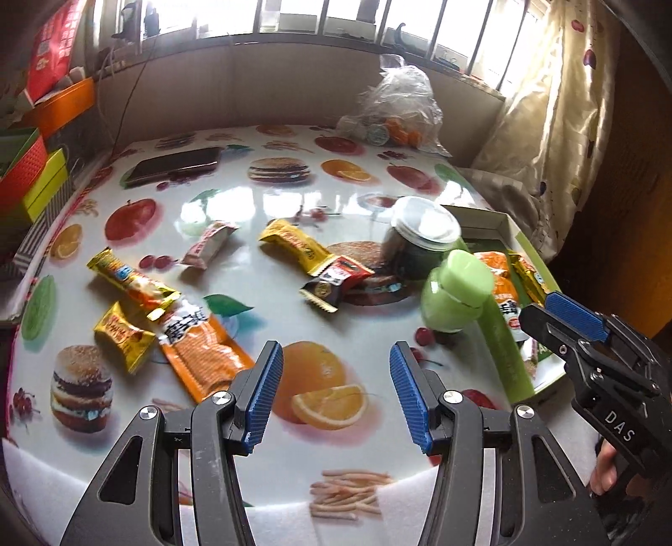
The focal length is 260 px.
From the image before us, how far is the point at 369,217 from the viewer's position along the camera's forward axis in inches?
12.26

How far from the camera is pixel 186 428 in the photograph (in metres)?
0.064

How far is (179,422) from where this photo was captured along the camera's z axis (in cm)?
6.6

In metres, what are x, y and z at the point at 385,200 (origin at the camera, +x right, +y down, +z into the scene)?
(0.071, -0.112, 0.341)

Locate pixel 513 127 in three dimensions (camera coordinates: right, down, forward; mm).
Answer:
(534, -461, 528)

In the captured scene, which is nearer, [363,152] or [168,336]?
[168,336]

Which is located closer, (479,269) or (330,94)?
(479,269)

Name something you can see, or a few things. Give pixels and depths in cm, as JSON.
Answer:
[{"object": "pink-white wrapper", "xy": [208, 245], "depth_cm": 22.4}, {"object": "red-black packet", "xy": [336, 281], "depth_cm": 21.8}, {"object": "bench", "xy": [261, 197], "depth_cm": 30.5}, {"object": "yellow packet", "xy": [294, 245], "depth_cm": 23.6}, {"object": "orange packet", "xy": [206, 357], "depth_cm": 16.9}, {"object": "long yellow-and-orange bar", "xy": [126, 281], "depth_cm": 17.6}]

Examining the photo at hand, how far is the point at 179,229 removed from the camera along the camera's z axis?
0.252m

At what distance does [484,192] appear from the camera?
1.947ft

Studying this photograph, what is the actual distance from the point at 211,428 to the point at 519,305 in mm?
301

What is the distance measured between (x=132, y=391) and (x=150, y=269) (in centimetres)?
12.5

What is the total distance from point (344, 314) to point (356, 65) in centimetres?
56.3

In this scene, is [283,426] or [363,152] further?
[363,152]

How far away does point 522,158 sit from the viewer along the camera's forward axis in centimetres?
56.4

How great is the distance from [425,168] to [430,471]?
1.579 feet

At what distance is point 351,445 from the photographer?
0.156m

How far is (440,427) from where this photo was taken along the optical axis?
6.7cm
